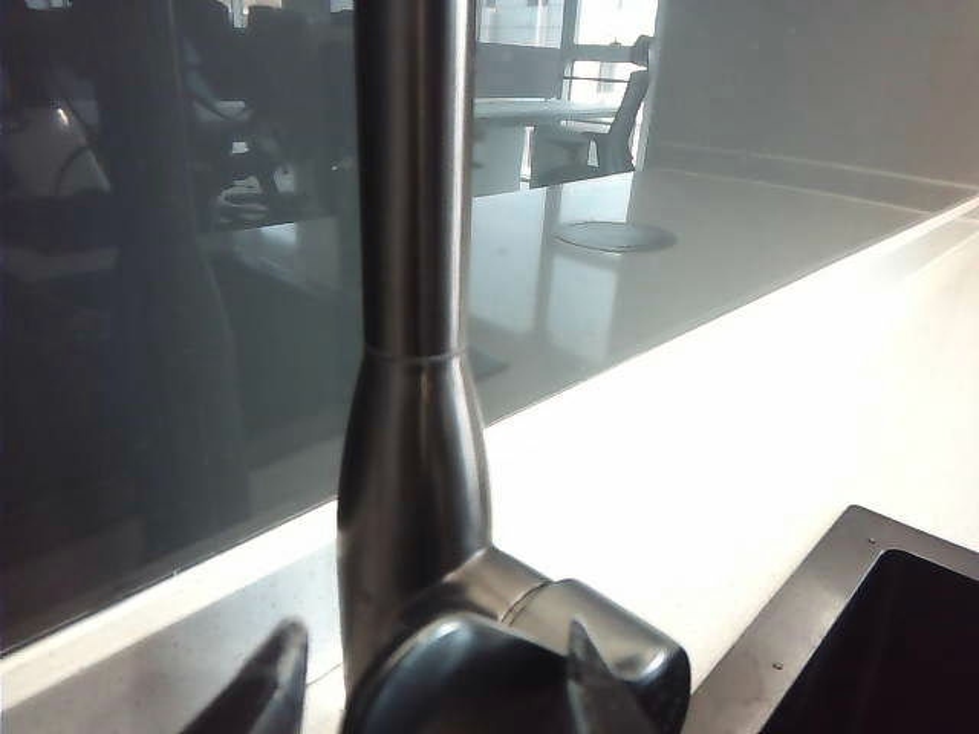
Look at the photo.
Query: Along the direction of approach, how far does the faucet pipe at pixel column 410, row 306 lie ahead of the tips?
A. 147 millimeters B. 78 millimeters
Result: B
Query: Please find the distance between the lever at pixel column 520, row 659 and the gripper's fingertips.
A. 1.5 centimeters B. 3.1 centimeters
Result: A
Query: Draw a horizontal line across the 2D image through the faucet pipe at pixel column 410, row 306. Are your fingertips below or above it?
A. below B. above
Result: A
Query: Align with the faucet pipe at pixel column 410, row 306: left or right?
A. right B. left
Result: B
